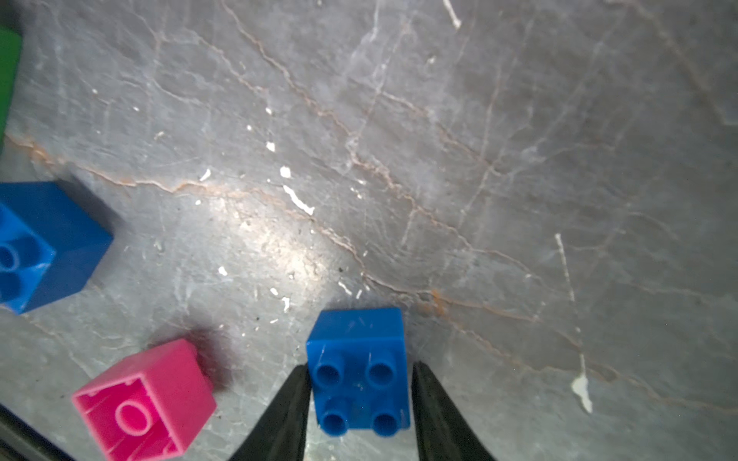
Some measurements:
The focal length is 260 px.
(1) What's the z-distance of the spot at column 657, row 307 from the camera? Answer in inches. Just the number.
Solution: 3.5
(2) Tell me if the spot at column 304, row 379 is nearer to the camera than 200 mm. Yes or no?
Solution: yes
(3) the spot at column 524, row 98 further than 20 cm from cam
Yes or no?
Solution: no
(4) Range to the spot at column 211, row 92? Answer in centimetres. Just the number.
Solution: 8.9
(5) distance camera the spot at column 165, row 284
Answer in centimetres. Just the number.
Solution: 10.6
